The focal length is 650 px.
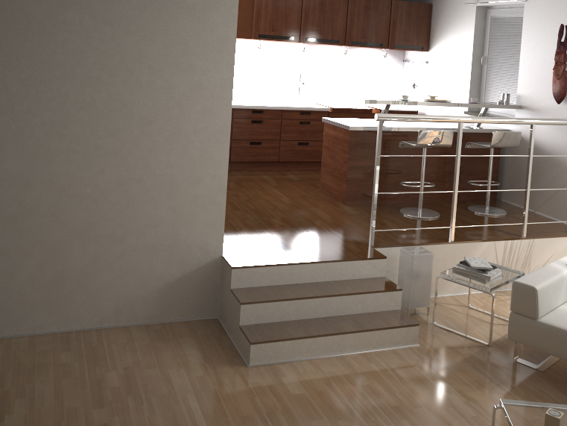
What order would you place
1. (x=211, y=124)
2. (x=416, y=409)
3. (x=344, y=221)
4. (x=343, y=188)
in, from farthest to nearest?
(x=343, y=188) > (x=344, y=221) > (x=211, y=124) > (x=416, y=409)

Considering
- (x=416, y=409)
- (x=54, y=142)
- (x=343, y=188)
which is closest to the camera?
(x=416, y=409)

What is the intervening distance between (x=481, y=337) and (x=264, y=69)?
15.3 ft

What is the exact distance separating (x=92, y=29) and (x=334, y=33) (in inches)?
168

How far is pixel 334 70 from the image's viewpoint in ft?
28.4

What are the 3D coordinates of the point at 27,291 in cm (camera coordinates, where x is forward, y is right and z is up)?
(445, -165, -48)

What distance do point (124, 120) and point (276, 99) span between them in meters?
4.30

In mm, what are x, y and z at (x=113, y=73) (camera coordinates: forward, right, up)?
(4257, -1124, 910)

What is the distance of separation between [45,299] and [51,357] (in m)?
0.42

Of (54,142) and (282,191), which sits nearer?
(54,142)

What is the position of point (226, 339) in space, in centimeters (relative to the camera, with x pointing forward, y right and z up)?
(463, -37, -82)

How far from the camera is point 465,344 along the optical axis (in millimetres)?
4767

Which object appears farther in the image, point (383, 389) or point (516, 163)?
point (516, 163)

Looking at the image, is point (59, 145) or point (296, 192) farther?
point (296, 192)

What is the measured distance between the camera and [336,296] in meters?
4.69

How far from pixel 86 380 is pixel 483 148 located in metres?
4.70

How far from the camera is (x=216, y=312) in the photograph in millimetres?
4955

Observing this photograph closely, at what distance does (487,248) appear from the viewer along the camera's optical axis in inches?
224

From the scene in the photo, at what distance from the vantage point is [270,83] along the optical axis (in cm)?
838

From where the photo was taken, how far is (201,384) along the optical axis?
13.3ft

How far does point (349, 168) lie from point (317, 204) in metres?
0.48

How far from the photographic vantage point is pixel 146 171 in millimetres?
4505

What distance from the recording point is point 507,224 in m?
5.74
